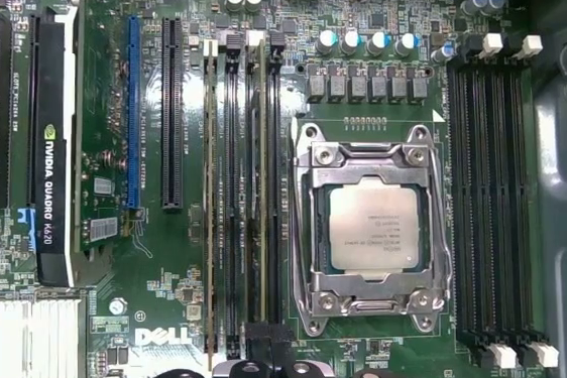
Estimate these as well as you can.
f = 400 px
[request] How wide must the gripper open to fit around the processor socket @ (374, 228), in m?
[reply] 0.044 meters
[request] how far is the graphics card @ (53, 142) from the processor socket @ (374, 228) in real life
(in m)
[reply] 0.142 meters
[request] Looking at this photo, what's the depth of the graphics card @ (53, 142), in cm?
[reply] 12.1 centimeters
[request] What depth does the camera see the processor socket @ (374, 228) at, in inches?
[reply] 7.5 inches
